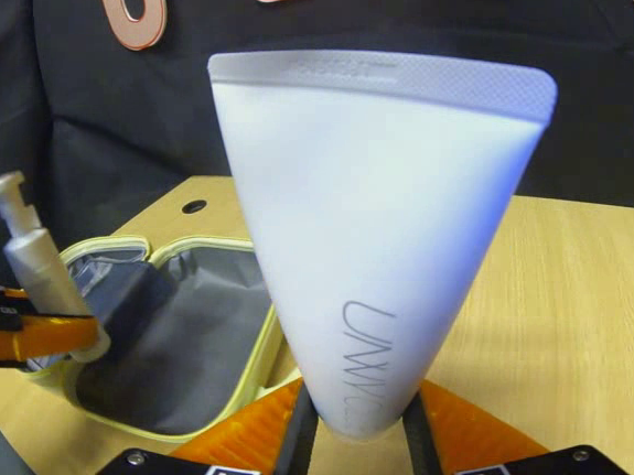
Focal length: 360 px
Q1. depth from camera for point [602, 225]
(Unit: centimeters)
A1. about 41.0 cm

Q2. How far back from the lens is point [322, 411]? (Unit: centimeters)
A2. about 12.0 cm

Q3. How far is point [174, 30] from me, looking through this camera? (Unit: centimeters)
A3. about 49.0 cm

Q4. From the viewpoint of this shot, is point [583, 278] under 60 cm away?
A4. yep

